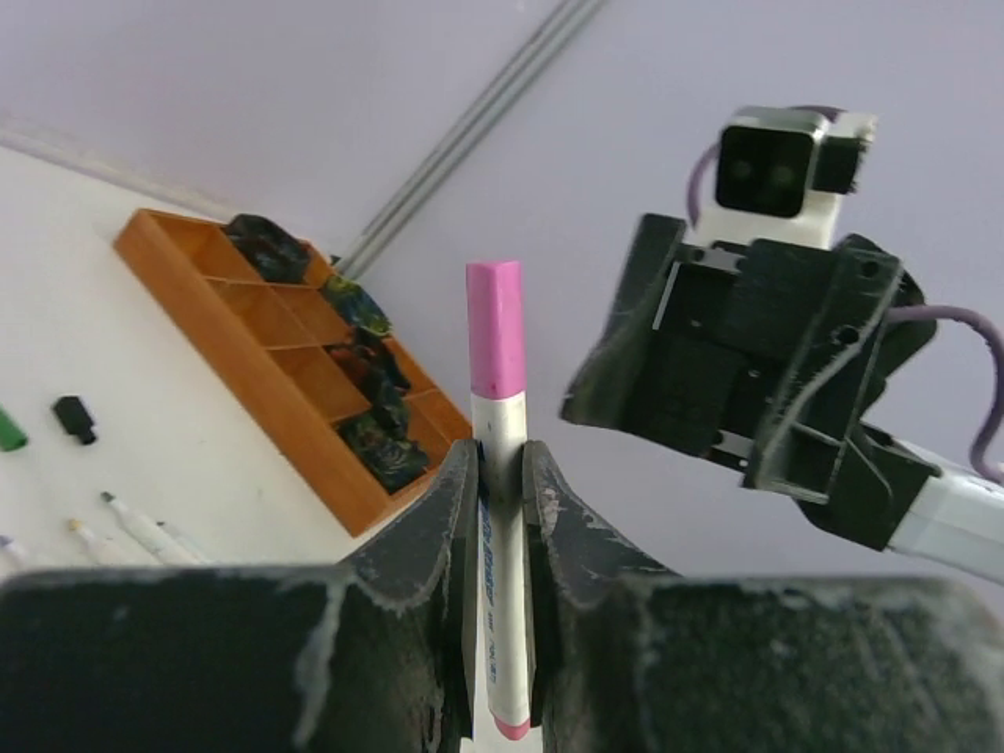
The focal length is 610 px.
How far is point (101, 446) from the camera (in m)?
0.388
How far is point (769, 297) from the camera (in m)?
0.262
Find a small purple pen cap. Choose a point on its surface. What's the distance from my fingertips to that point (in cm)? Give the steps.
Where the fingertips would meet: pixel (501, 454), depth ≈ 14.9 cm
Small purple pen cap: pixel (493, 283), depth ≈ 13.1 cm
Ahead = object depth - fingertip depth = 13.1 - 14.9 = -1.8 cm
Right of the fingertips ≈ -0.2 cm
Down from the fingertips ≈ -3.9 cm
Straight-line distance = √(ahead² + right² + down²) = √((-1.8)² + (-0.2)² + (-3.9)²) = 4.3 cm
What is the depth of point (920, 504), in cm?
33.2
